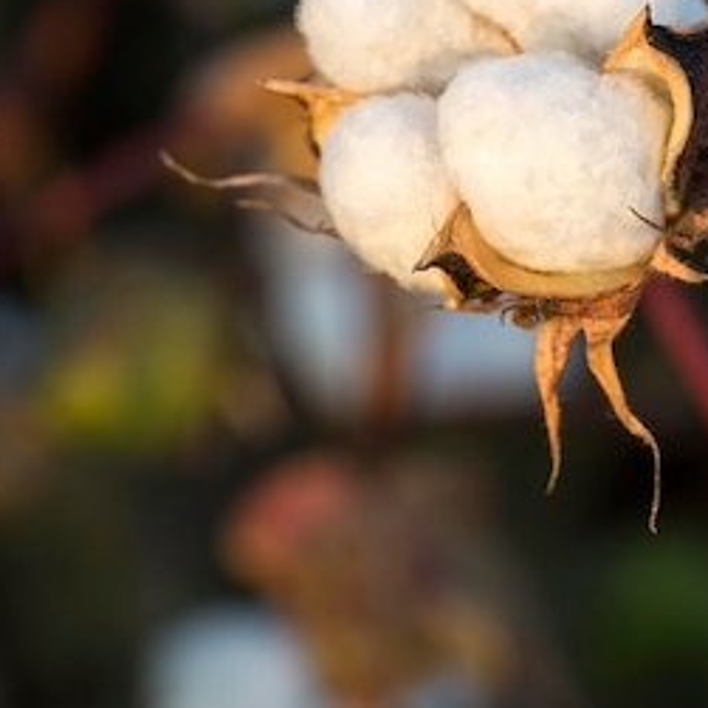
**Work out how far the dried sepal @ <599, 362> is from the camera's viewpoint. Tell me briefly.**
Close to 19.1 in.

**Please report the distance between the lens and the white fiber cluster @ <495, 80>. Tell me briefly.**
Approximately 18.8 in.

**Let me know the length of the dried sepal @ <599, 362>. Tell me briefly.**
Somewhere around 1.2 in.

